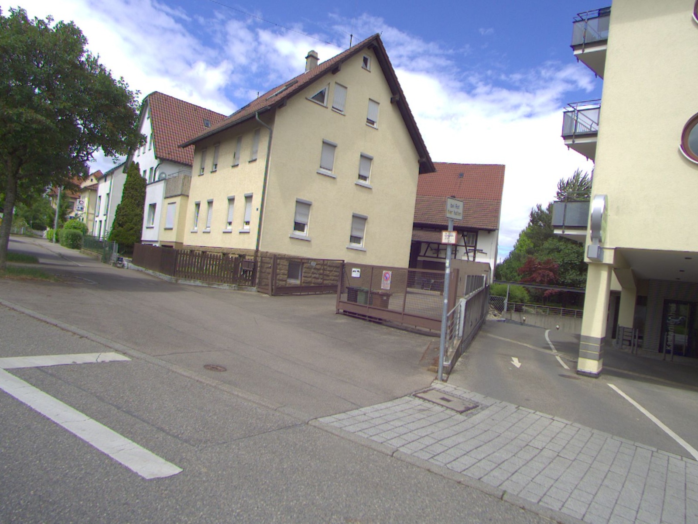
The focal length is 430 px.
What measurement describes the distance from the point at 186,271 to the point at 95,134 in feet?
20.6

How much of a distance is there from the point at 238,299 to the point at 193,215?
39.6ft

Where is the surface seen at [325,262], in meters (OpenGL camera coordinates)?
(-1.10, -0.02, -20.43)

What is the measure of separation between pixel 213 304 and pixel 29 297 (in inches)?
175

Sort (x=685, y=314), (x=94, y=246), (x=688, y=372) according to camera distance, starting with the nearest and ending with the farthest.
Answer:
(x=688, y=372) → (x=685, y=314) → (x=94, y=246)

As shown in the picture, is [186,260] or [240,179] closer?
[186,260]

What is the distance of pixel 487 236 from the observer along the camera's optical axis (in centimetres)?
3723

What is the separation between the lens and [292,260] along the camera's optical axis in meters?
19.5

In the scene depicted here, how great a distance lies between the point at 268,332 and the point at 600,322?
757cm

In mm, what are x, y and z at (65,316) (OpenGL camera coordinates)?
(-5252, -985, -8329)

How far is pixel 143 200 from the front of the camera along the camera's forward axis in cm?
3226

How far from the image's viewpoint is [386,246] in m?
23.1

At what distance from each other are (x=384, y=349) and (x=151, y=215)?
1072 inches

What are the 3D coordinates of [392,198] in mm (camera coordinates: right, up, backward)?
(2382, 3254, -23159)

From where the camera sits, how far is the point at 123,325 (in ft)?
26.9

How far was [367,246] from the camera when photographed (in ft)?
73.1

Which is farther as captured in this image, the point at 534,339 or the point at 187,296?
the point at 534,339

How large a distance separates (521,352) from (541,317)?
1899 cm

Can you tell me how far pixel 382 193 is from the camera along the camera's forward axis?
74.6 ft

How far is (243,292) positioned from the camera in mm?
17814

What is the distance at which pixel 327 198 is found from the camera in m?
20.6

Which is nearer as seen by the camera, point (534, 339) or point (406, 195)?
point (534, 339)

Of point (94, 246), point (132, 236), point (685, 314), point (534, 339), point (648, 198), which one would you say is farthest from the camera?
point (94, 246)
